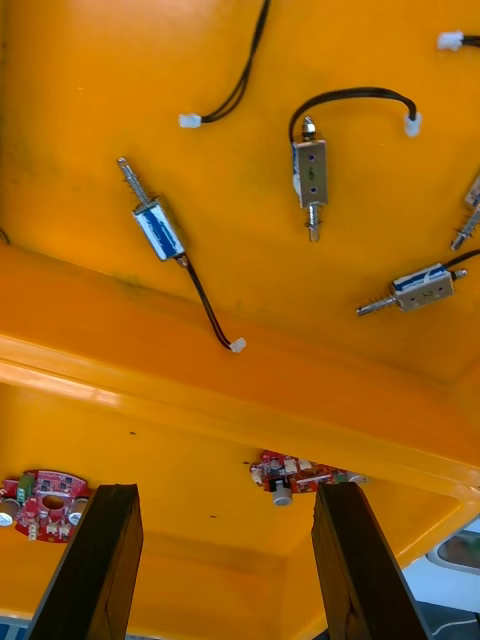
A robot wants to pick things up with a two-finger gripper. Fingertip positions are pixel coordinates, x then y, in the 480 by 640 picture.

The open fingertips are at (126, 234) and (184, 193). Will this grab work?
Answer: Yes

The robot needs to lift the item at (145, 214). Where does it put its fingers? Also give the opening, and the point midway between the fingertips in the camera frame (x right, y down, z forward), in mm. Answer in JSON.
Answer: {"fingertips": [[127, 232], [191, 202]], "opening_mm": 38, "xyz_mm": [-37, -48, 204]}

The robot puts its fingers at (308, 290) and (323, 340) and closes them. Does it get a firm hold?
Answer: No

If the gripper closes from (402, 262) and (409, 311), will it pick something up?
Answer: Yes

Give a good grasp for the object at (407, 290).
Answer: [[389, 265], [406, 314]]

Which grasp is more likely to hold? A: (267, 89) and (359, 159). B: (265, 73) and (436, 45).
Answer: A

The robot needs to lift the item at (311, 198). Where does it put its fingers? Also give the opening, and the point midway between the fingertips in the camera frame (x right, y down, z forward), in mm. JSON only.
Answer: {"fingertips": [[258, 117], [354, 180]], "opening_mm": 55, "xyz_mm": [36, -74, 181]}

